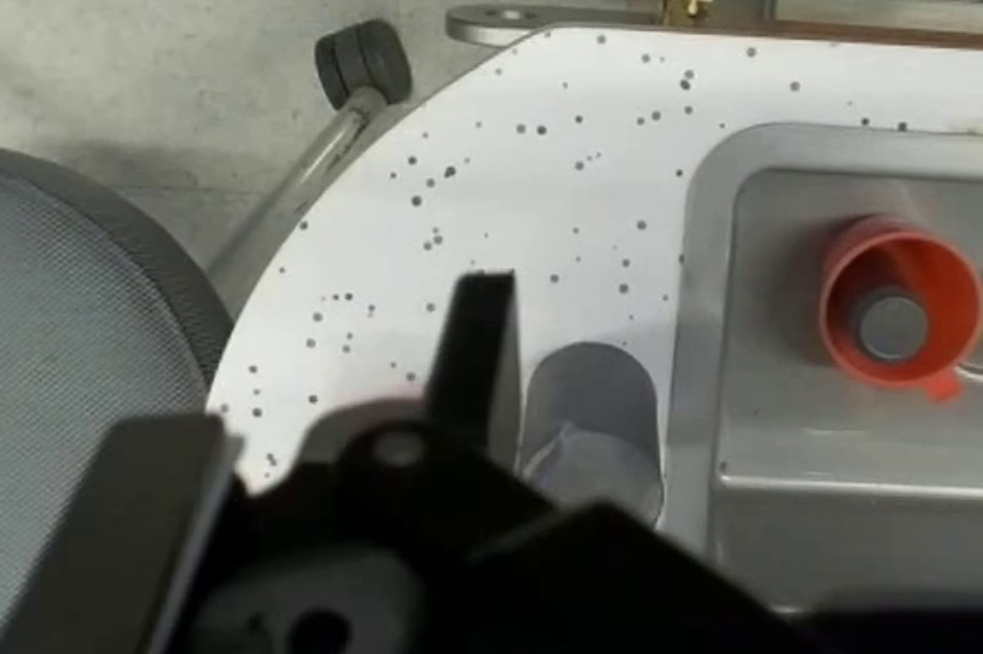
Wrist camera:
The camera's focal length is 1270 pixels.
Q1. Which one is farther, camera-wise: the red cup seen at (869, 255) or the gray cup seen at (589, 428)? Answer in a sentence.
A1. Of the red cup seen at (869, 255) and the gray cup seen at (589, 428), the one sitting further away is the red cup.

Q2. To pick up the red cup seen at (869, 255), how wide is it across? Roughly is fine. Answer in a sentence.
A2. A grasp on the red cup seen at (869, 255) requires a jaw opening of about 57 millimeters.

